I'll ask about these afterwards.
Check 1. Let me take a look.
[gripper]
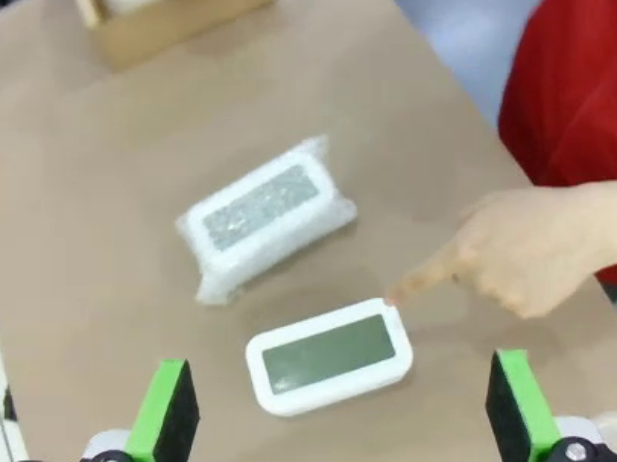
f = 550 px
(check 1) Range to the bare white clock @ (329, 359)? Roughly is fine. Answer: 46 centimetres, roughly.
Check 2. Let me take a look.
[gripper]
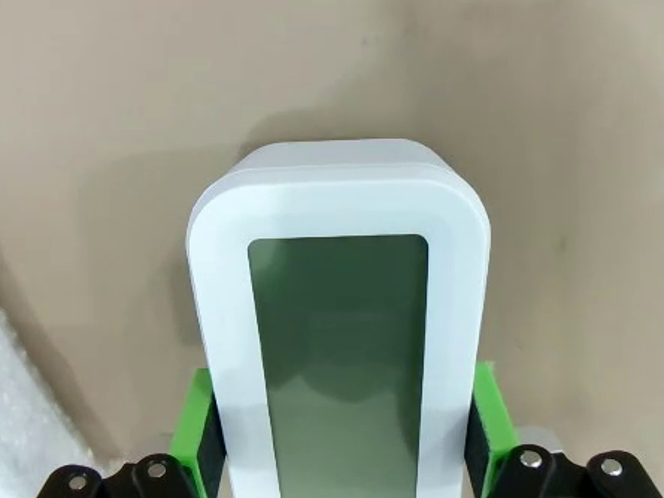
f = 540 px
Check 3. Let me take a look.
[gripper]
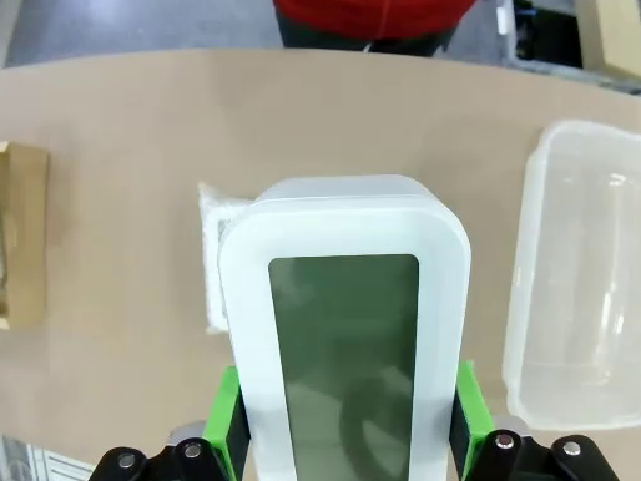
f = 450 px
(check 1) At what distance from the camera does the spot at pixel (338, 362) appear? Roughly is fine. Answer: I'd say 46 centimetres.
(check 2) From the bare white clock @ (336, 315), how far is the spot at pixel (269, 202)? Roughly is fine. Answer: Looks like 3 centimetres.
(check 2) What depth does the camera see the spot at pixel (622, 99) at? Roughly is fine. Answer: It's roughly 15 centimetres from the lens.
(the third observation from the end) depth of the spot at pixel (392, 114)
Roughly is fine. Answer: It's roughly 61 centimetres from the lens.
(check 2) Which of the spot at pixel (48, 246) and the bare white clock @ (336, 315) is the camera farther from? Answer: I'd go with the spot at pixel (48, 246).
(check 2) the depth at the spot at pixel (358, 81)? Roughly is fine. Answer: 15 centimetres or so.
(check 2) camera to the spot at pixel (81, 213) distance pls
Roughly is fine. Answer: 17 centimetres, roughly.
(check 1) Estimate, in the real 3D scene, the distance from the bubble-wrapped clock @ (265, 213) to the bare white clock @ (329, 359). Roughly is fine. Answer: About 15 centimetres apart.
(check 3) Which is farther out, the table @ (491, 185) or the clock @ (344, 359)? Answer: The table is farther.
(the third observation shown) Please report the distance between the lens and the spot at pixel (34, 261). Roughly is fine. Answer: That's 55 centimetres.
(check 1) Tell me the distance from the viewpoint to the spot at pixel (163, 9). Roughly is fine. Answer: Looks like 64 centimetres.
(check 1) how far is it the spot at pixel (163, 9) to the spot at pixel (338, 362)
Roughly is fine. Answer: They're about 47 centimetres apart.
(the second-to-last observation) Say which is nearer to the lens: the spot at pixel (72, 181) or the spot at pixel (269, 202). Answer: Looks like the spot at pixel (269, 202).
